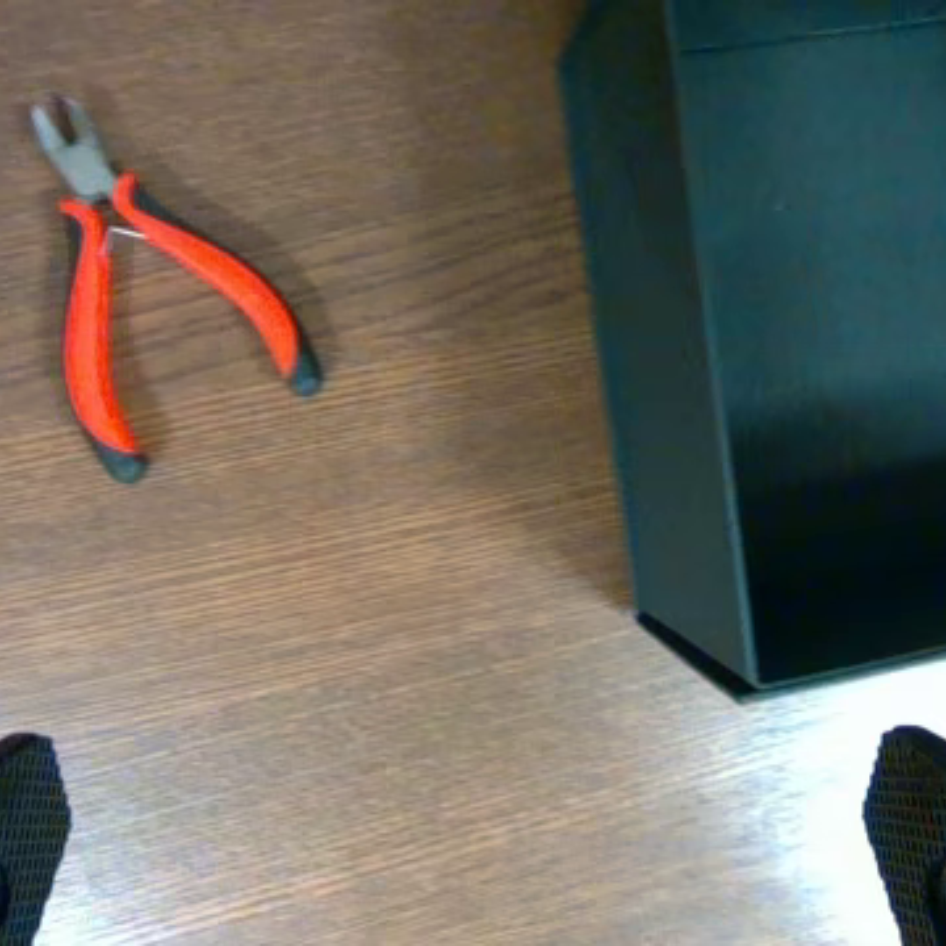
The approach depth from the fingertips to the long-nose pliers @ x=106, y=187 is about 7.2 inches.
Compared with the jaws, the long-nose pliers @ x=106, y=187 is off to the left.
